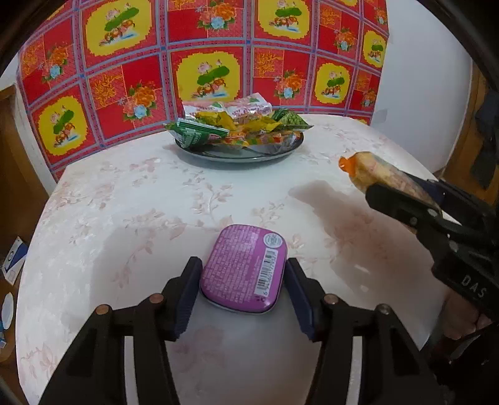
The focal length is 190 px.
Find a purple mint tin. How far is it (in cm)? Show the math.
Position in the image: (241, 276)
Endpoints: (208, 260), (282, 277)
Size in the image = √((282 - 208)² + (277 - 260)²) = 76 px
Real size ≈ 4.5 cm
Depth = focal length × real size / size in the image = 190 × 4.5 / 76 = 11.2 cm
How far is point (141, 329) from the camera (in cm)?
5.5
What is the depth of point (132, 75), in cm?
21.5
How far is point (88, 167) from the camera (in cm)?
22.9
